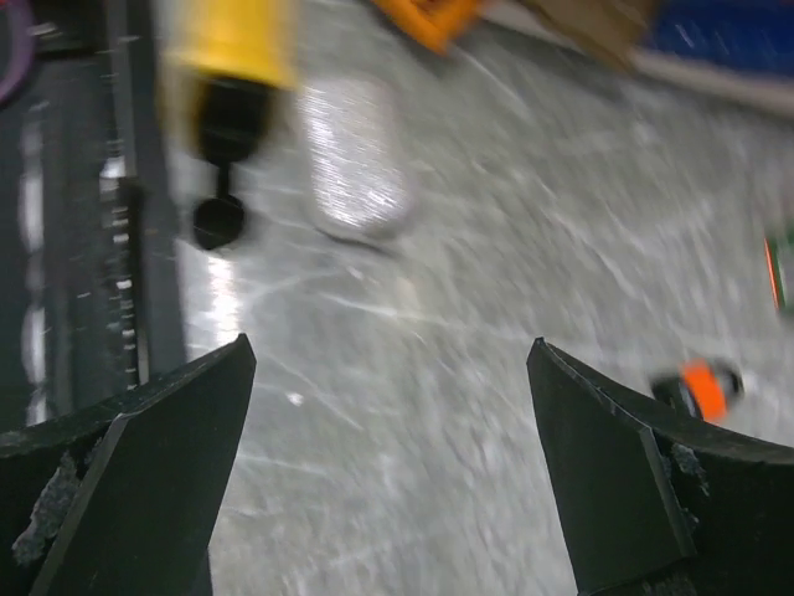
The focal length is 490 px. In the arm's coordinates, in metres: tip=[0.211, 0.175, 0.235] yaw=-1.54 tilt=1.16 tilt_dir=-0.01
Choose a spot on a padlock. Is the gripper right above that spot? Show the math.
Padlock: pixel (236, 44)
Where the gripper would land: (372, 403)
Gap right in the picture ~ -0.042 m
Gap up in the picture ~ 0.068 m
Picture right, in the arm's axes = (cos(yaw), sin(yaw)) = (cos(-1.54), sin(-1.54)) = (0.031, -1.000)
Picture up, in the arm's axes = (-sin(yaw), cos(yaw)) = (1.000, 0.031)
Move = gap right * picture right + gap up * picture up = -0.042 * (0.031, -1.000) + 0.068 * (1.000, 0.031) = (0.067, 0.044) m
Goal = tip + move = (0.211, 0.175) + (0.067, 0.044) = (0.278, 0.219) m
Length of the move = sqrt(0.067**2 + 0.044**2) = 0.080 m
Lined up (within 0.02 m)? 0.080 >= 0.02, so no
